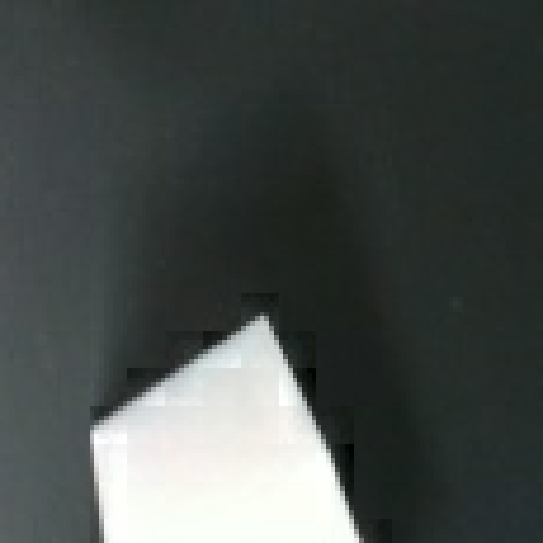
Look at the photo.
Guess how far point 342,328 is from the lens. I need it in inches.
6.2 in
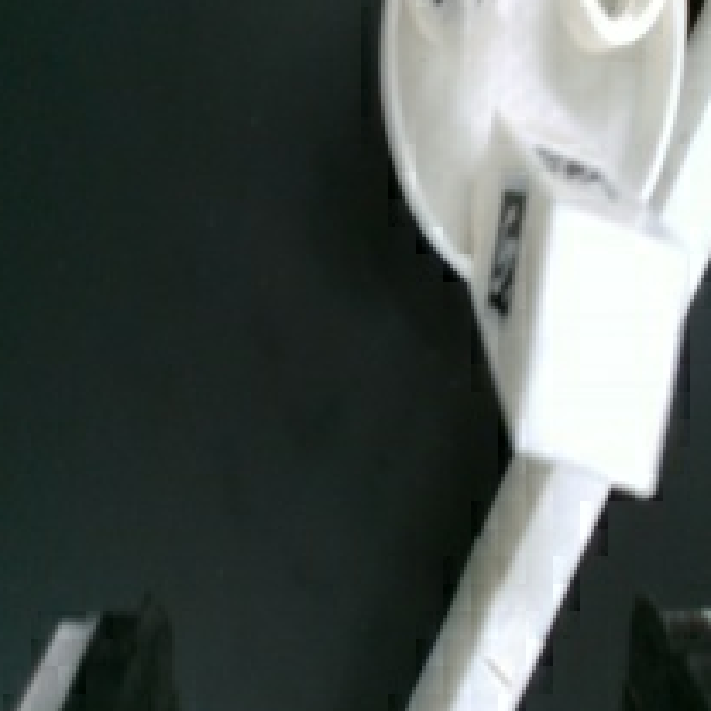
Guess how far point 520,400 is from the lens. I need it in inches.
5.2 in
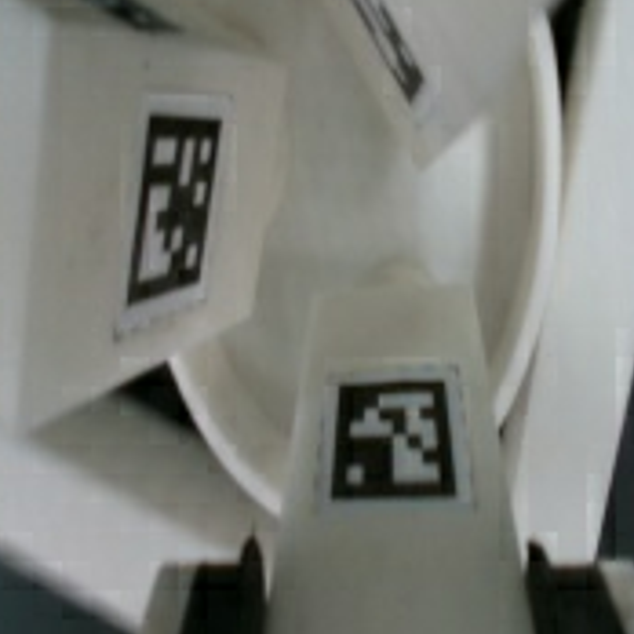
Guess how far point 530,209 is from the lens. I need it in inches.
5.4 in
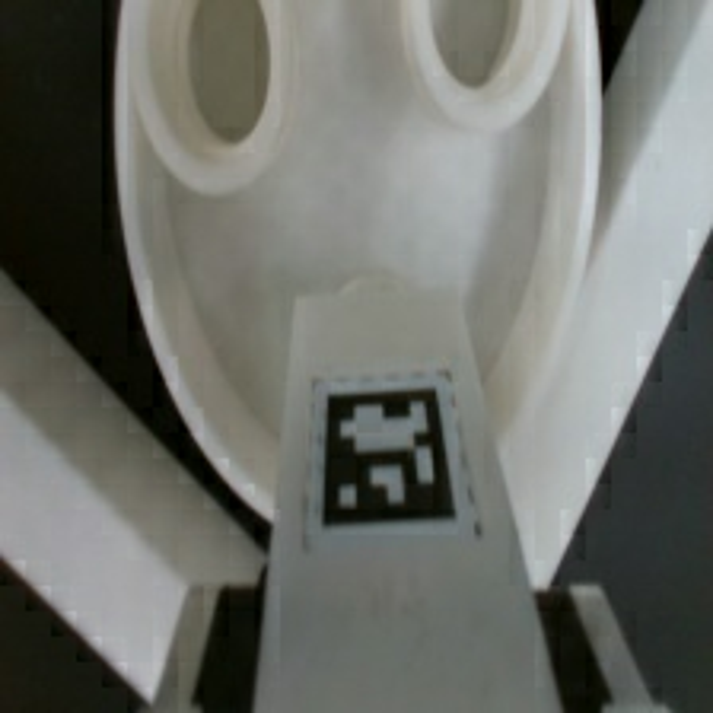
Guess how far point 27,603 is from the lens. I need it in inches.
6.0 in
